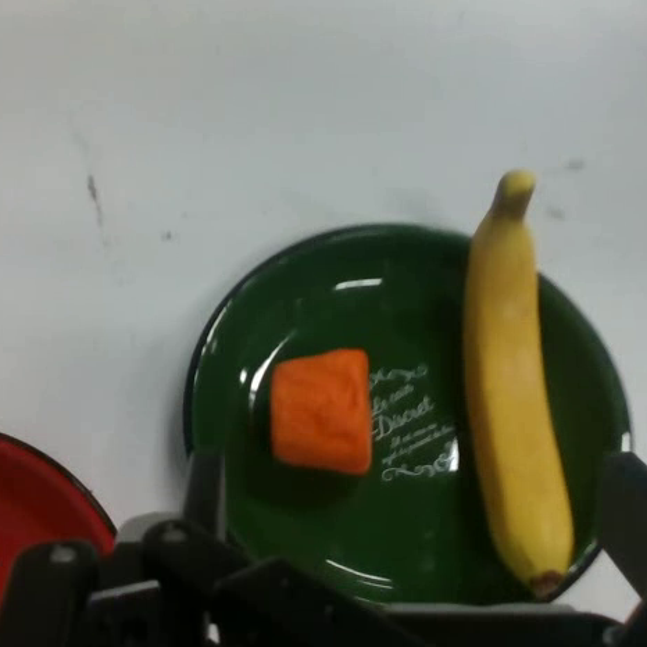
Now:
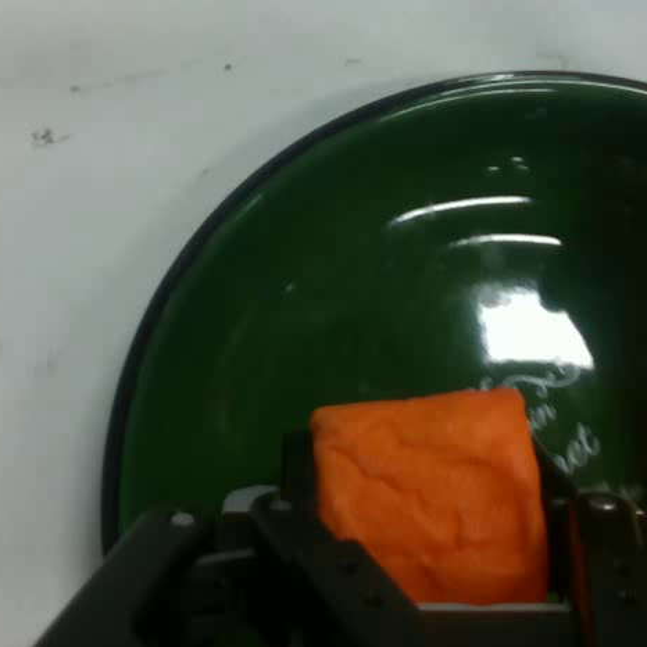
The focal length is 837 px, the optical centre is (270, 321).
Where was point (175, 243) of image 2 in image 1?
[229, 292]
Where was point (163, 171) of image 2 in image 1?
[226, 257]
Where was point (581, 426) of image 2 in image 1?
[426, 396]
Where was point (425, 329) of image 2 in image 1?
[352, 343]
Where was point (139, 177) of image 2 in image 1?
[213, 258]
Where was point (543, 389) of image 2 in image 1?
[409, 377]
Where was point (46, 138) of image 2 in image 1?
[168, 236]
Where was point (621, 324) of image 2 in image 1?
[451, 349]
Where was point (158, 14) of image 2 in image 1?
[232, 181]
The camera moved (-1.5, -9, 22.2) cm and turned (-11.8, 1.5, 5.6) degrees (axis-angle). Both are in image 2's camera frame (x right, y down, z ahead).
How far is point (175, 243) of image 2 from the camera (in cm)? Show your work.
Same point in image 1: (229, 292)
Lens distortion: small
With the camera's turn undone = (229, 292) rotated by (11.8, -1.5, -5.6) degrees = (194, 121)
Parallax in y = 121 - 243 = -122 px
Pixels from centre = 121 - 321 = -200 px
Depth = (focal length × move down - pixels from centre × move ahead) / parallax = (837 × (-9) - (-200) × 22.2) / (-122) = (-7533 - (-4440)) / (-122) = -3093 / (-122) = 25.4 cm
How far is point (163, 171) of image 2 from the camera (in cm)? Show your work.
Same point in image 1: (226, 257)
Lens distortion: small
With the camera's turn undone = (226, 257) rotated by (11.8, -1.5, -5.6) degrees = (187, 84)
Parallax in y = 84 - 171 = -87 px
Pixels from centre = 84 - 321 = -237 px
Depth = (focal length × move down - pixels from centre × move ahead) / parallax = (837 × (-9) - (-237) × 22.2) / (-87) = (-7533 - (-5261.4)) / (-87) = -2271.6 / (-87) = 26.1 cm
